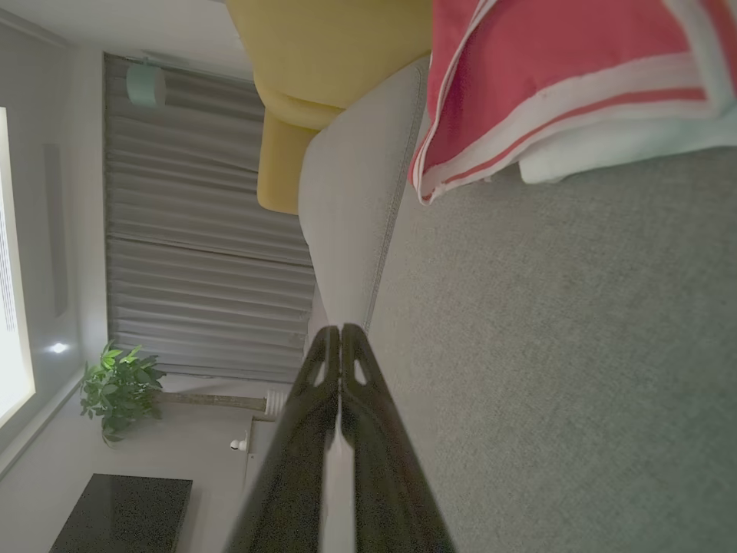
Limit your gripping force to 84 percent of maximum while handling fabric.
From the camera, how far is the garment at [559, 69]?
It's roughly 0.15 m from the lens.
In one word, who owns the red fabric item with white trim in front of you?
Unknown
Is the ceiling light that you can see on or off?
The ceiling light is on.
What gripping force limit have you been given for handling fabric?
84 percent of maximum
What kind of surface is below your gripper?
It is a grey fabric sofa seat.
